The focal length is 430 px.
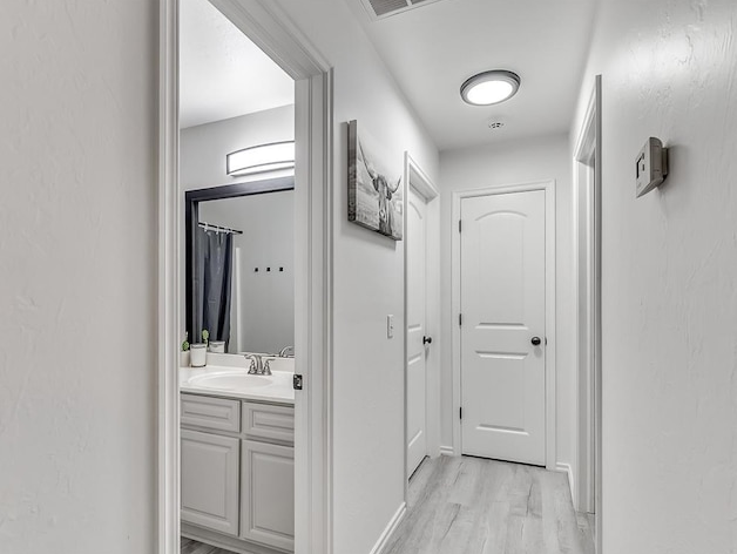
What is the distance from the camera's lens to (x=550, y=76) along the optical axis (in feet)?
7.64

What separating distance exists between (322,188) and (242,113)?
147cm

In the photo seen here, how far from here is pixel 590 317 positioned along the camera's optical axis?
240 cm

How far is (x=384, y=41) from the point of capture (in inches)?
78.8

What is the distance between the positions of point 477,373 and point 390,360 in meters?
1.36

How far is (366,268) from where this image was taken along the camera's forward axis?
1943mm

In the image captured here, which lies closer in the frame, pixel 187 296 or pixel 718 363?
pixel 718 363

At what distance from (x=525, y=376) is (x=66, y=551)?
3.03 meters

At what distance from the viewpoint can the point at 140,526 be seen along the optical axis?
2.63 ft

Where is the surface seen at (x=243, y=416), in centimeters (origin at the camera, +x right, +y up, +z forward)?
(-59, -65, 199)

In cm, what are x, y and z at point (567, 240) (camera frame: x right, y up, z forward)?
(143, 27, 307)

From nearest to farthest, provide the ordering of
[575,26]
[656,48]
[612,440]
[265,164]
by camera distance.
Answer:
[656,48]
[612,440]
[575,26]
[265,164]

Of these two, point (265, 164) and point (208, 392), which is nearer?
point (208, 392)

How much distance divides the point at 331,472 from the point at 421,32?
1.90m

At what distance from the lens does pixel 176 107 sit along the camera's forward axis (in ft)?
2.83

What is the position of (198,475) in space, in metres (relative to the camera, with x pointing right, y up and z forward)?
(-0.84, -0.98, 2.09)

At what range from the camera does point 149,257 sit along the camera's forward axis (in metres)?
0.82

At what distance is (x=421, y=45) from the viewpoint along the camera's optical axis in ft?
6.64

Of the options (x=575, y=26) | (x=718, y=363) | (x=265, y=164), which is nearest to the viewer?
(x=718, y=363)

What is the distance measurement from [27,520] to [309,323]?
1.00m

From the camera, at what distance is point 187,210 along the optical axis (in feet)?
9.45

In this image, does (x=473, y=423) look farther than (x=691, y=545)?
Yes

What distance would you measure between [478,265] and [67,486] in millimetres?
3030
